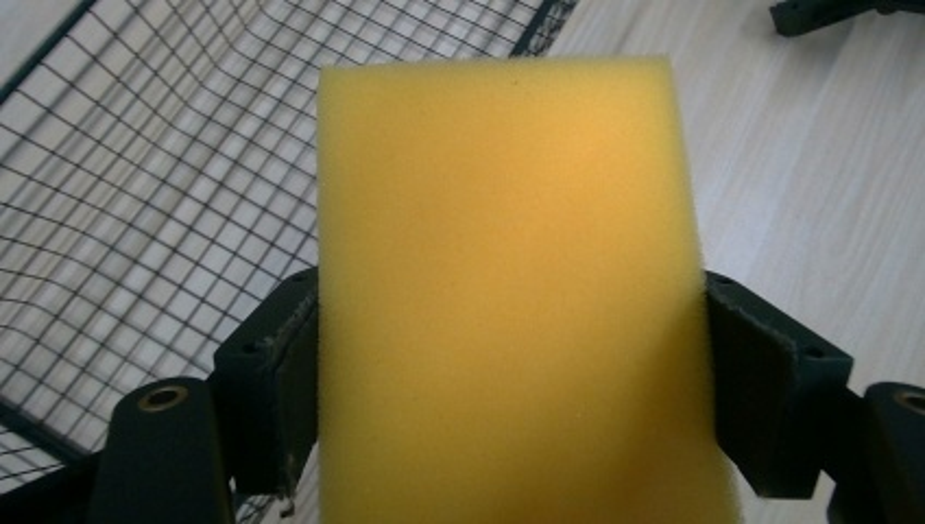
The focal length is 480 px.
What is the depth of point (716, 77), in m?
0.261
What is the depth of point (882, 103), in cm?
26.1
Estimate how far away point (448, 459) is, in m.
0.076
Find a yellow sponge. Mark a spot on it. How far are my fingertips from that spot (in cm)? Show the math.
Where the fingertips would meet: pixel (503, 293), depth ≈ 11.4 cm
Yellow sponge: pixel (515, 354), depth ≈ 7.8 cm
Forward = object depth − fingertip depth = 7.8 − 11.4 = -3.6 cm
Right of the fingertips ≈ -0.1 cm
Down from the fingertips ≈ 0.8 cm
Distance = √(forward² + right² + down²) = √((-3.6)² + (-0.1)² + 0.8²) = 3.7 cm
